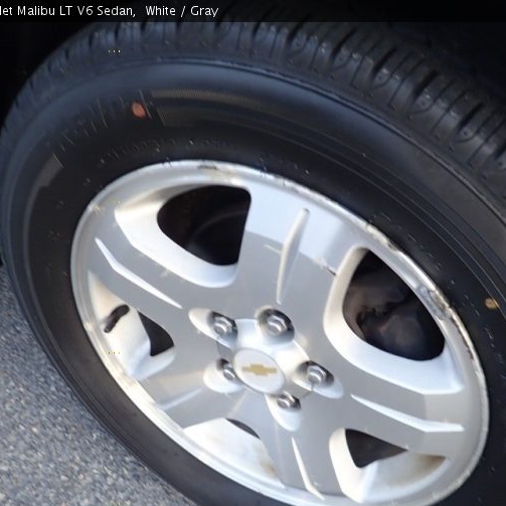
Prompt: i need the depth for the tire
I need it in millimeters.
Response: About 984 mm

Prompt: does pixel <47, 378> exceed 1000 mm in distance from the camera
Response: Yes

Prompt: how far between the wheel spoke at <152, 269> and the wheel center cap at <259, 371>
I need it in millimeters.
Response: About 141 mm

